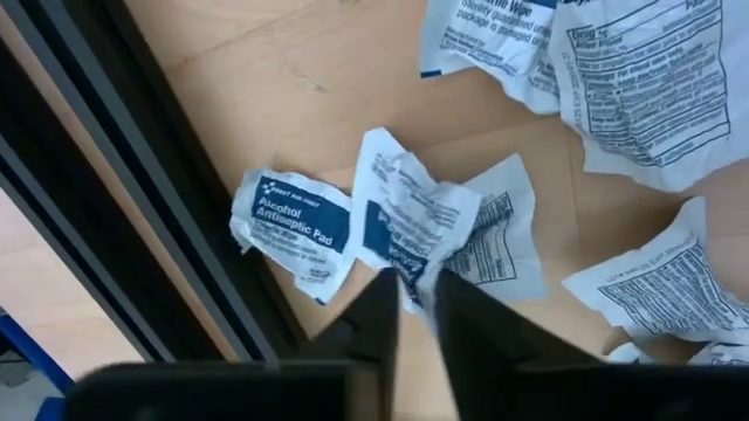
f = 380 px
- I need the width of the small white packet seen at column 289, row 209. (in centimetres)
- 5 cm
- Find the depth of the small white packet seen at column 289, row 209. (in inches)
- 5 in
